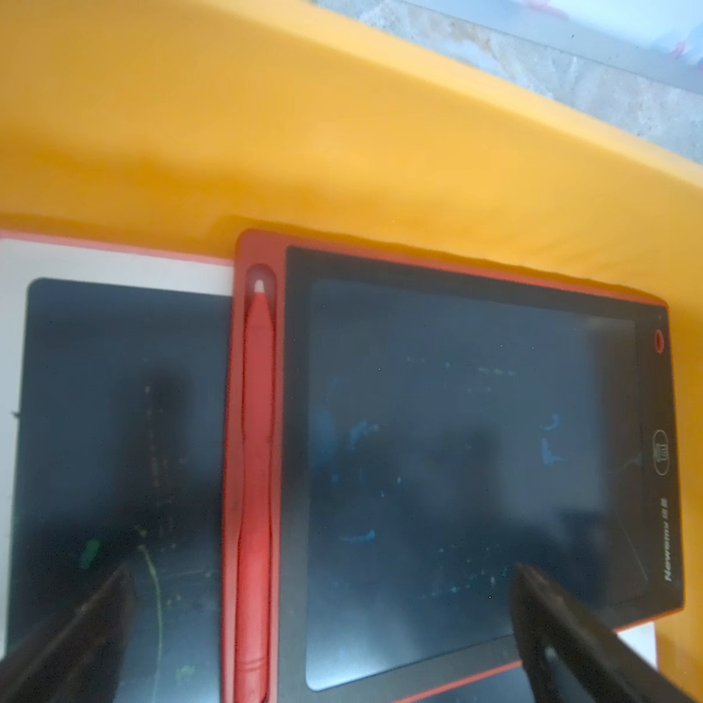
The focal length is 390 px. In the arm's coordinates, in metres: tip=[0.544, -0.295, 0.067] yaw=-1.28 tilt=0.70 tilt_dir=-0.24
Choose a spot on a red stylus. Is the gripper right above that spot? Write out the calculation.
Red stylus: at (251, 652)
Where the gripper would land: (295, 550)
Gap right in the picture ≈ -0.012 m
Gap up in the picture ≈ -0.025 m
Picture right, in the arm's axes = (cos(yaw), sin(yaw)) = (cos(-1.28), sin(-1.28)) = (0.287, -0.958)
Picture up, in the arm's axes = (-sin(yaw), cos(yaw)) = (0.958, 0.287)
Move = gap right * picture right + gap up * picture up = -0.012 * (0.287, -0.958) + (-0.025) * (0.958, 0.287) = (-0.027, 0.004) m
Goal = tip + move = (0.544, -0.295) + (-0.027, 0.004) = (0.517, -0.291) m
Distance to move = sqrt((-0.027)^2 + 0.004^2) = 0.027 m
Lined up (within 0.02 m)? 0.027 >= 0.02, so no
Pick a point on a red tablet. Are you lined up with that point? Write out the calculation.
Red tablet: at (450, 406)
Where the gripper would land: (295, 550)
Gap right in the picture ≈ 0.059 m
Gap up in the picture ≈ 0.039 m
Picture right, in the arm's axes = (cos(yaw), sin(yaw)) = (cos(-1.28), sin(-1.28)) = (0.287, -0.958)
Picture up, in the arm's axes = (-sin(yaw), cos(yaw)) = (0.958, 0.287)
Move = gap right * picture right + gap up * picture up = 0.059 * (0.287, -0.958) + 0.039 * (0.958, 0.287) = (0.054, -0.045) m
Goal = tip + move = (0.544, -0.295) + (0.054, -0.045) = (0.598, -0.340) m
Distance to move = sqrt(0.054^2 + (-0.045)^2) = 0.070 m
Lined up (within 0.02 m)? 0.070 >= 0.02, so no
